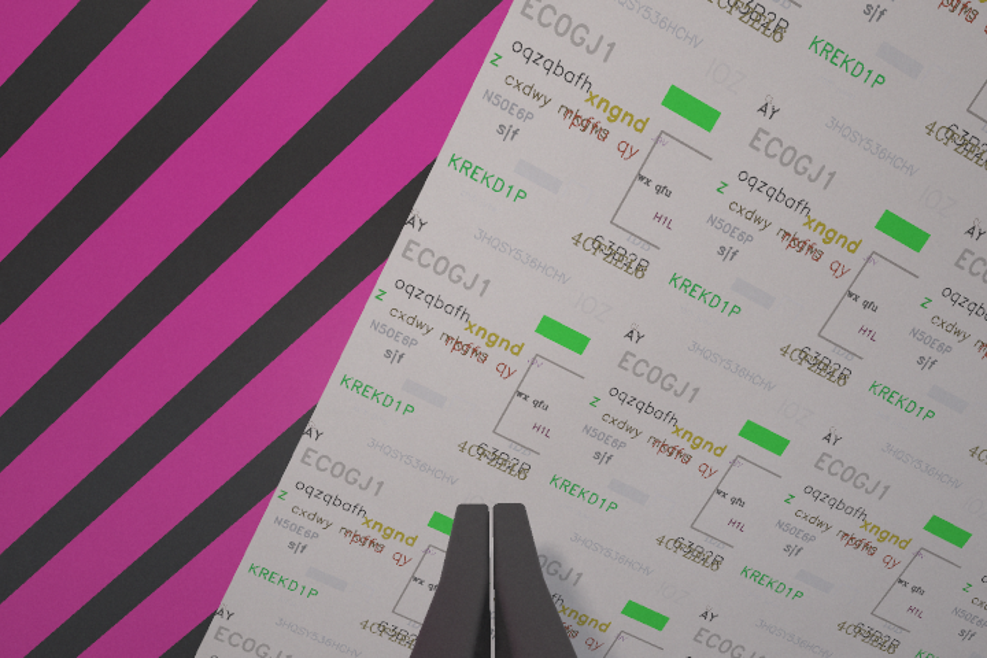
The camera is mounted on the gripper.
Q1. In the gripper's own frame, what is the left/right and up/down move toward the sheet of paper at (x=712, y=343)?
A: right 56 mm / up 42 mm
B: right 56 mm / down 42 mm
C: left 56 mm / down 42 mm
D: left 56 mm / up 42 mm
A1. A

Q2. Teleop check: in the wrist view, should I jog up or down to line up with the surface at (x=555, y=52), and how far?
A: up 110 mm
B: down 110 mm
A2. A

Q3. need to line the fingers up with the surface at (x=555, y=52), which way, left or right?
A: right
B: left
A3. A

Q4. Along the approach direction, how far is the sheet of paper past the fingertips?
A: 13 mm
B: 26 mm
A4. B

Q5. sideways offset the surface at (x=173, y=207) vs gripper
A: right 75 mm
B: left 75 mm
A5. B

Q6. For alignment with the surface at (x=39, y=306), is a left correction of the hand required?
A: Yes
B: No
A6. A

